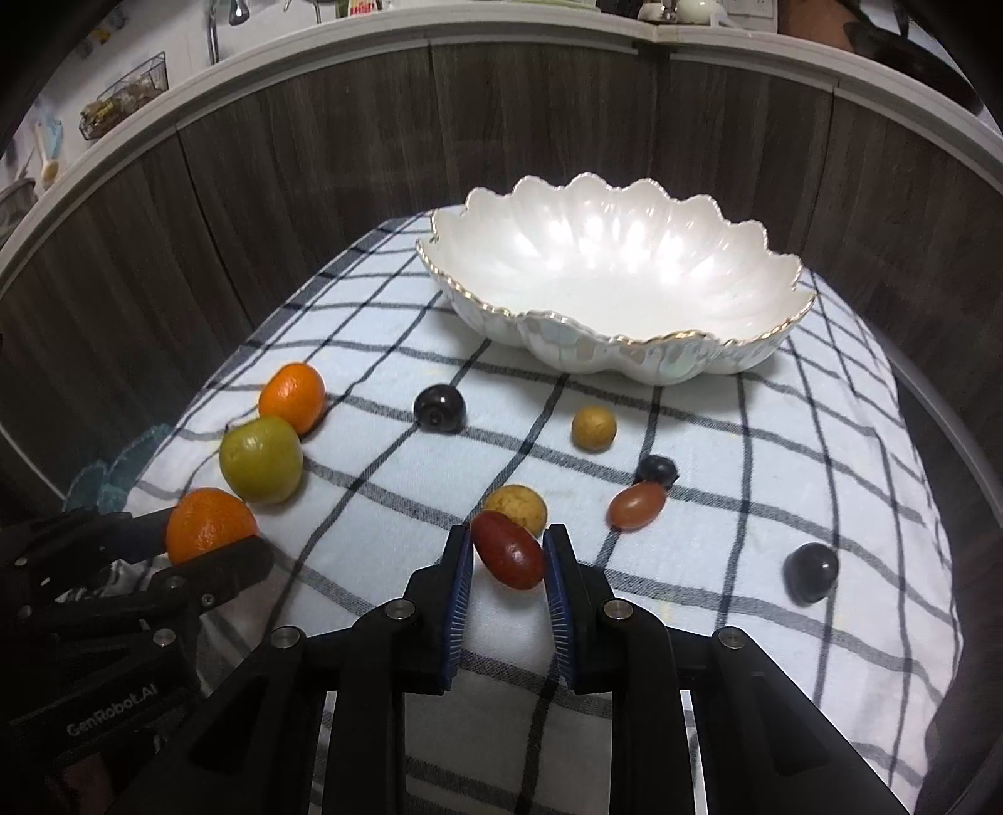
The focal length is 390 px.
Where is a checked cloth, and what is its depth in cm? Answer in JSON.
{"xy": [784, 439], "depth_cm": 19.1}
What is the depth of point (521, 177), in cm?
58.0
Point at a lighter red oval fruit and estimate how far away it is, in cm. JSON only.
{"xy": [637, 506], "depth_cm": 16.0}
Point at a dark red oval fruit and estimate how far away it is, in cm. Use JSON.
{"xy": [508, 557], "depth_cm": 11.1}
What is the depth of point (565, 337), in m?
0.169
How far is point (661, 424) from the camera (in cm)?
20.8
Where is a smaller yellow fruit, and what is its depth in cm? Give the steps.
Pixel: (593, 428)
Edge pixels: (593, 405), (593, 453)
Apparent size = 453 - 405 = 48 px
Real size ~ 2.4 cm
Depth = focal length * real size / apparent size = 390 * 2.4 / 48 = 19.5 cm
